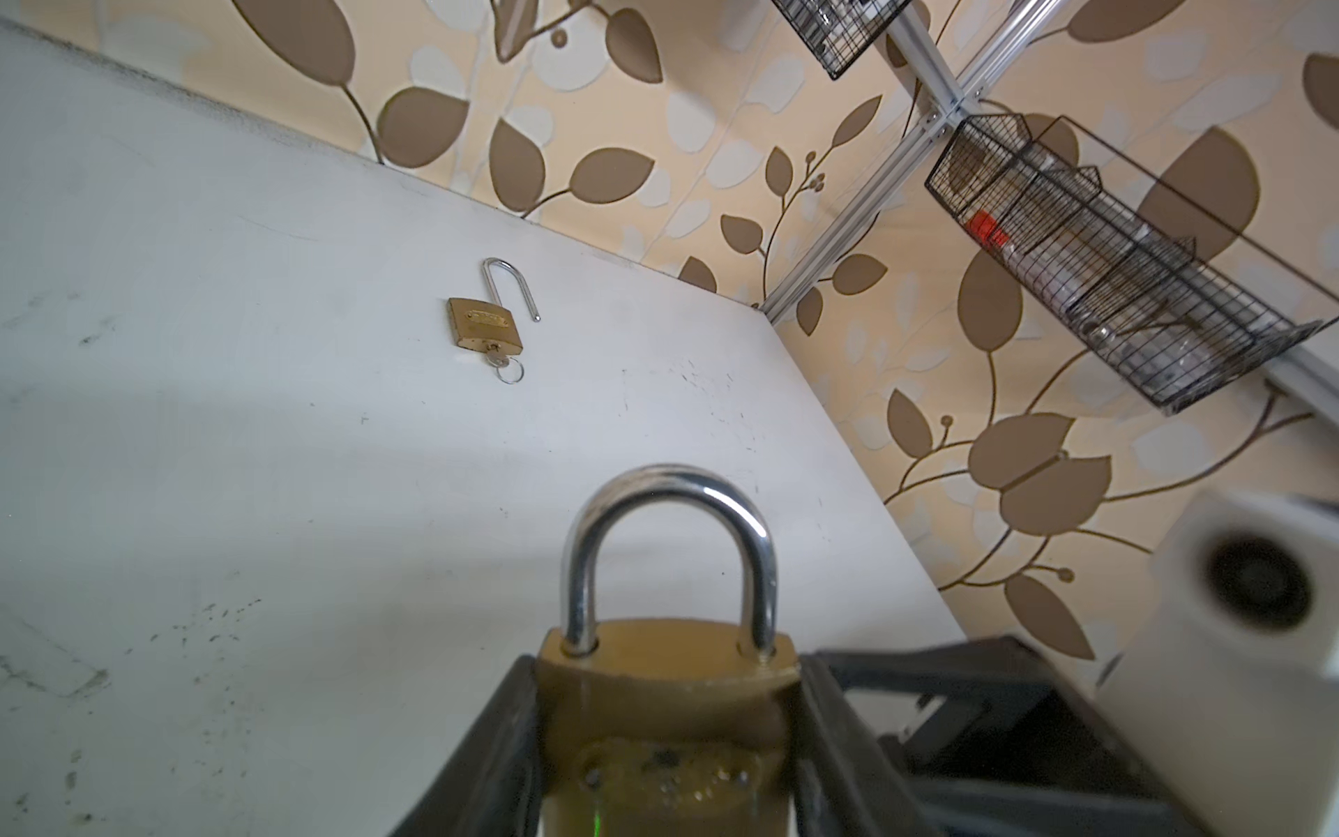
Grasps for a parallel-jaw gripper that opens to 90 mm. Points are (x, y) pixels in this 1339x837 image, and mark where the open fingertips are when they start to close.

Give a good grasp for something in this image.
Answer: [[428, 310], [529, 361]]

